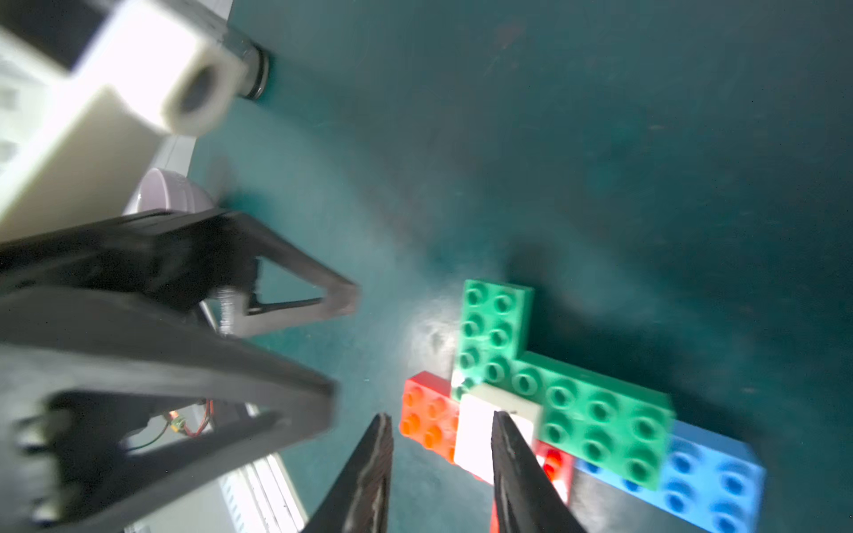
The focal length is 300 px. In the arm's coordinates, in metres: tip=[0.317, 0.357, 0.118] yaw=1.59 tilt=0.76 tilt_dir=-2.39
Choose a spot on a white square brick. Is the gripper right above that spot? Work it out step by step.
White square brick: pixel (487, 398)
Spot straight below the gripper: (500, 380)
Error right in the image ~ -0.003 m
Error up in the image ~ -0.006 m
Image right, in the arm's axes = (cos(yaw), sin(yaw)) = (cos(1.59), sin(1.59)) = (-0.019, 1.000)
Image up, in the arm's axes = (-sin(yaw), cos(yaw)) = (-1.000, -0.019)
Move = error right * image right + error up * image up = -0.003 * (-0.019, 1.000) + (-0.006) * (-1.000, -0.019) = (0.006, -0.003) m
Target = tip + move = (0.317, 0.357) + (0.006, -0.003) = (0.323, 0.354) m
Length of the move = sqrt(0.006**2 + (-0.003)**2) = 0.007 m
Lined up (within 0.02 m)? 0.007 < 0.02, so yes
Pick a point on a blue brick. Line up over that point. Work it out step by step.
Blue brick: pixel (712, 474)
Spot straight below the gripper: (500, 380)
Error right in the image ~ 0.082 m
Error up in the image ~ -0.027 m
Image right, in the arm's axes = (cos(yaw), sin(yaw)) = (cos(1.59), sin(1.59)) = (-0.019, 1.000)
Image up, in the arm's axes = (-sin(yaw), cos(yaw)) = (-1.000, -0.019)
Move = error right * image right + error up * image up = 0.082 * (-0.019, 1.000) + (-0.027) * (-1.000, -0.019) = (0.025, 0.083) m
Target = tip + move = (0.317, 0.357) + (0.025, 0.083) = (0.342, 0.440) m
Length of the move = sqrt(0.025**2 + 0.083**2) = 0.087 m
Already lined up (within 0.02 m)? 0.087 >= 0.02, so no
